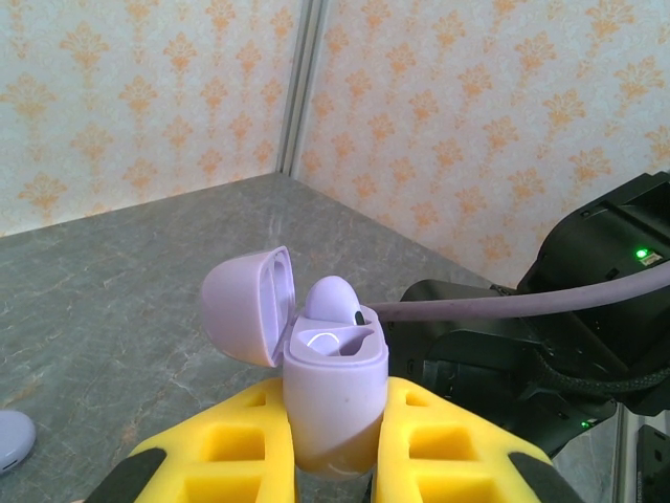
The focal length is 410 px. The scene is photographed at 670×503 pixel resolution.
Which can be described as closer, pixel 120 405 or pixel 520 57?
pixel 120 405

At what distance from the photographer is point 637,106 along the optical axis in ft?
1.837

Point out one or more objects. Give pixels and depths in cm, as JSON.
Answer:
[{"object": "case", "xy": [335, 393], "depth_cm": 6.9}]

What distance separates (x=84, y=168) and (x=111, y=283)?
0.208m

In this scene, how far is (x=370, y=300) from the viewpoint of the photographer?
1.883 feet

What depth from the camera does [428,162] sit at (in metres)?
0.756

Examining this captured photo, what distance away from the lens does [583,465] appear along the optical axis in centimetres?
41.4

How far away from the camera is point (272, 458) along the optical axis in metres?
0.061

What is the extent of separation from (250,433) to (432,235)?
0.759 meters

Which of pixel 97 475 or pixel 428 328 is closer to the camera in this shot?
pixel 428 328

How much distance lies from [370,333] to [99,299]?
0.460 metres

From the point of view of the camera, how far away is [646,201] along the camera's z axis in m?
0.190

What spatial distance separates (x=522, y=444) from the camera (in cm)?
6.3

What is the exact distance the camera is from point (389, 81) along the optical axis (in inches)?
29.55

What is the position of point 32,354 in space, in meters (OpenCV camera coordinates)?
(-0.277, 0.095, 0.381)

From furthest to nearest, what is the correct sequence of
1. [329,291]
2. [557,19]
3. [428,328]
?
[557,19], [428,328], [329,291]

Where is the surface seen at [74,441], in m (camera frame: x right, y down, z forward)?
(-0.203, 0.150, 0.324)

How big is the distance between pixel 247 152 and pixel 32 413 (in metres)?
0.611
